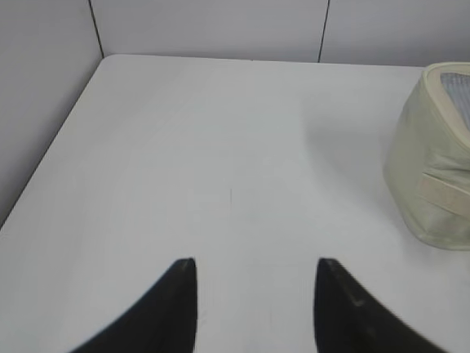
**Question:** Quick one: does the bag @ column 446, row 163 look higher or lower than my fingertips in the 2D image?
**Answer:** In the 2D image, the bag @ column 446, row 163 appears higher than the fingertips.

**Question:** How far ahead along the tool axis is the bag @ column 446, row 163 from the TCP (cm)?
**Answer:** Roughly 25.2cm.

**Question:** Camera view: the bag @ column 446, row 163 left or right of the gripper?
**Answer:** Right for the bag @ column 446, row 163.

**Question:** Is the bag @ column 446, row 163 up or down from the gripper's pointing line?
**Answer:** The gripper should go down.

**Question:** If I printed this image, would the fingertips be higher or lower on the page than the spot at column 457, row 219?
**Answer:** In the image, the fingertips appear lower than the spot at column 457, row 219.

